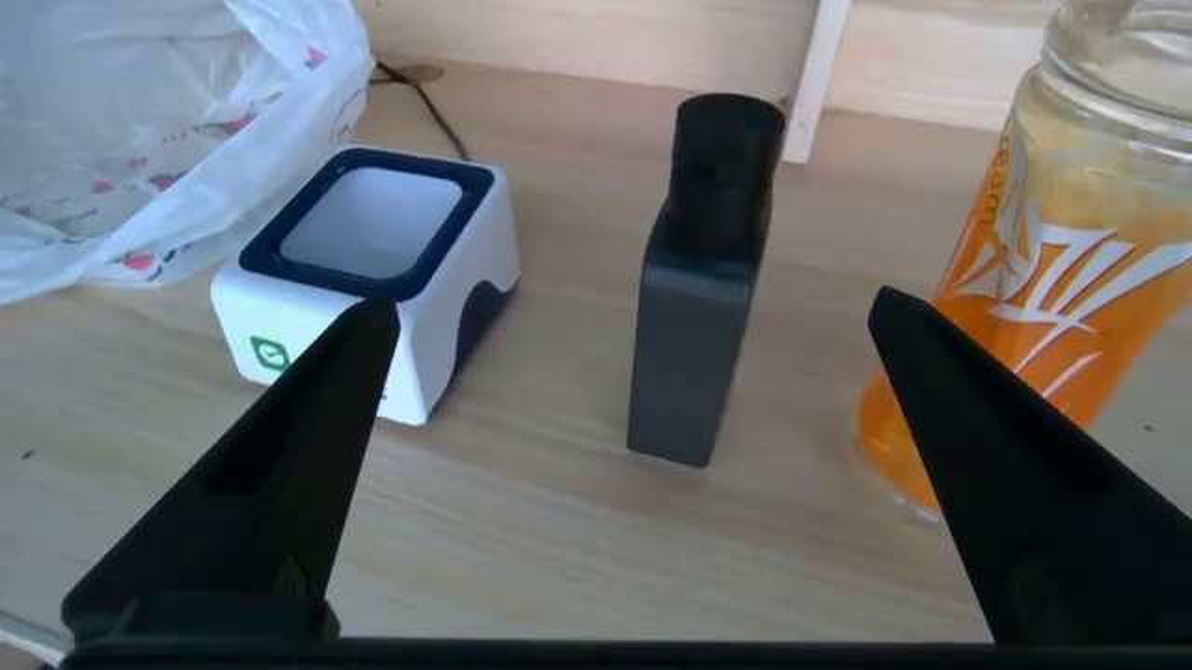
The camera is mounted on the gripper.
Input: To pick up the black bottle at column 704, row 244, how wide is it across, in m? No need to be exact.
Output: approx. 0.03 metres
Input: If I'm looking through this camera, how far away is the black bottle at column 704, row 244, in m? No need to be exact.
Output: approx. 0.18 metres
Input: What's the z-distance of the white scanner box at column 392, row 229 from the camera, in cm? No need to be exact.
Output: approx. 27 centimetres
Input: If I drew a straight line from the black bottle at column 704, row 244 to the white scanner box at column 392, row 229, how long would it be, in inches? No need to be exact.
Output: approx. 6 inches
